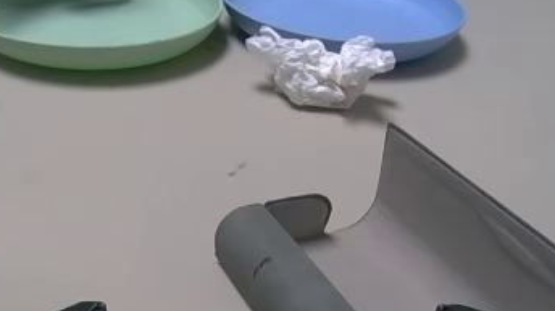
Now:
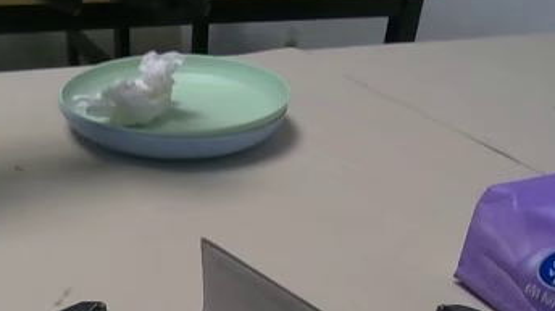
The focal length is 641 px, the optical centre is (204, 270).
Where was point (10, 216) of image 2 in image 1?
[195, 90]
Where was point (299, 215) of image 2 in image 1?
[491, 129]
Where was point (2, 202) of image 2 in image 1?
[189, 76]
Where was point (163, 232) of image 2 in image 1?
[343, 125]
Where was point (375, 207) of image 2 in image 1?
out of view
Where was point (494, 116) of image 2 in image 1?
out of view
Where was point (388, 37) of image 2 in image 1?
out of view
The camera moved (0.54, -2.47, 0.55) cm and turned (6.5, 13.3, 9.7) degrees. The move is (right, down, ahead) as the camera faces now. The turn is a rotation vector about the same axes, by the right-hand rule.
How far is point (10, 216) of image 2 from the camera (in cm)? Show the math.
In image 1: (195, 90)
Lens distortion: small
Corrected for the turn = (195, 90) rotated by (-6.5, -13.3, -9.7) degrees = (21, 178)
Parallax in y = 178 - 216 = -38 px
Pixels from centre = 178 - 270 = -92 px
Depth = (focal length * move down - pixels from centre * move ahead) / parallax = (641 * (-2.47) - (-92) * 0.55) / (-38) = (-1583.27 - (-50.6)) / (-38) = -1532.67 / (-38) = 40.3 cm
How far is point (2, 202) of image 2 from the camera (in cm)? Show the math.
In image 1: (189, 76)
Lens distortion: small
Corrected for the turn = (189, 76) rotated by (-6.5, -13.3, -9.7) degrees = (12, 165)
Parallax in y = 165 - 202 = -37 px
Pixels from centre = 165 - 270 = -105 px
Depth = (focal length * move down - pixels from centre * move ahead) / parallax = (641 * (-2.47) - (-105) * 0.55) / (-37) = (-1583.27 - (-57.75)) / (-37) = -1525.52 / (-37) = 41.2 cm
